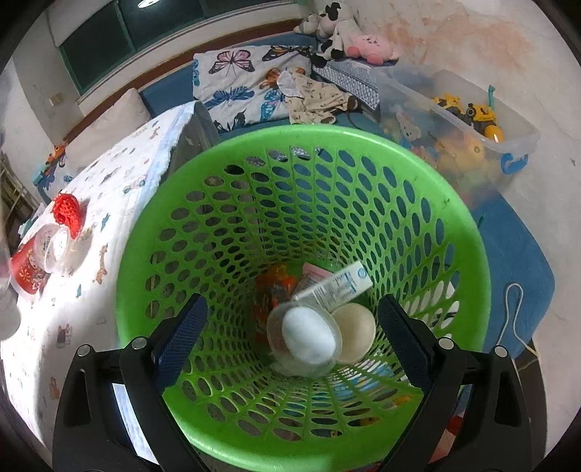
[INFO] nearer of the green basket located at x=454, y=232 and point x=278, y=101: The green basket located at x=454, y=232
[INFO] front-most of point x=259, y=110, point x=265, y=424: Point x=265, y=424
